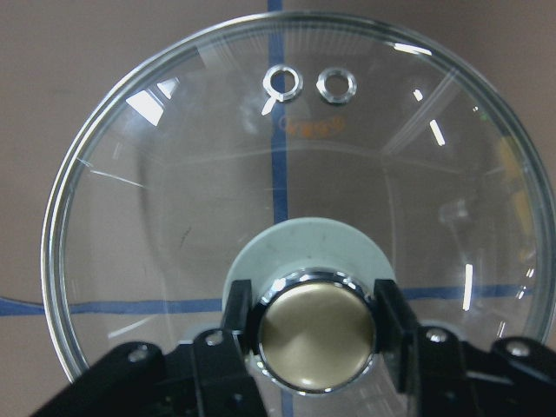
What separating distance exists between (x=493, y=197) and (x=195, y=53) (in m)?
0.229

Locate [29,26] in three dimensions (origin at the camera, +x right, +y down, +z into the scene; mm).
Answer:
(-165, -117, 262)

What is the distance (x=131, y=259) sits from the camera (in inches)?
11.52

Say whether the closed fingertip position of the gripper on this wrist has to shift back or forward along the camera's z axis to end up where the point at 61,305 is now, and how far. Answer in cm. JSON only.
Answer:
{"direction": "forward", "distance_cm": 2.9}

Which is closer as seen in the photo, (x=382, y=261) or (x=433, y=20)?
(x=382, y=261)

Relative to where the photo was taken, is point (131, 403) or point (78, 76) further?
point (78, 76)

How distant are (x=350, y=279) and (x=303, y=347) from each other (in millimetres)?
27

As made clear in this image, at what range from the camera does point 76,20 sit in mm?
263

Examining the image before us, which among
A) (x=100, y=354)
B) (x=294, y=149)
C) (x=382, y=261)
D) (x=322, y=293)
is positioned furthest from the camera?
(x=100, y=354)

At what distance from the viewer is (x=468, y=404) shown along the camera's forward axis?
7.8 cm

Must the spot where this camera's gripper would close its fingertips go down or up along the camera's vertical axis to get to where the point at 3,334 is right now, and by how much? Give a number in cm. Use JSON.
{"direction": "down", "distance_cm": 5.5}

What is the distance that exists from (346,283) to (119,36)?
0.755 feet

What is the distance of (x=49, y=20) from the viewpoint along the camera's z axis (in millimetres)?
262

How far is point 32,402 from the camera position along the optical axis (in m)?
0.309

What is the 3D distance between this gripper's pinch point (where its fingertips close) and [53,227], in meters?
0.121

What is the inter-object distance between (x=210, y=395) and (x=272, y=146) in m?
0.215

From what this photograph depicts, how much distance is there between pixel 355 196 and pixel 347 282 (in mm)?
163

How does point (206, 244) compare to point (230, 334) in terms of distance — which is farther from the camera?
point (206, 244)

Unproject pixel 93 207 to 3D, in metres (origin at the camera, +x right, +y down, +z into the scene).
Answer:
(-0.134, 0.000, 0.285)

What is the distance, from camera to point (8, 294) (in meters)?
0.293

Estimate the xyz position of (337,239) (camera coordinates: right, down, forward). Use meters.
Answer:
(0.020, 0.012, 0.155)

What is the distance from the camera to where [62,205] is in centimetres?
18.1

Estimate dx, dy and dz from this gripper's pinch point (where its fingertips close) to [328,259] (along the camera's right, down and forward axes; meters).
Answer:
(0.005, -0.019, -0.008)

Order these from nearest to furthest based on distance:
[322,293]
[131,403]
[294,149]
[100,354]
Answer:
[131,403], [322,293], [294,149], [100,354]

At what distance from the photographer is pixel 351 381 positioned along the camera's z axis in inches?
5.26

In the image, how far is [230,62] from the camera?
0.841 feet

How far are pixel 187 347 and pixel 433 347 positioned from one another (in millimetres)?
64
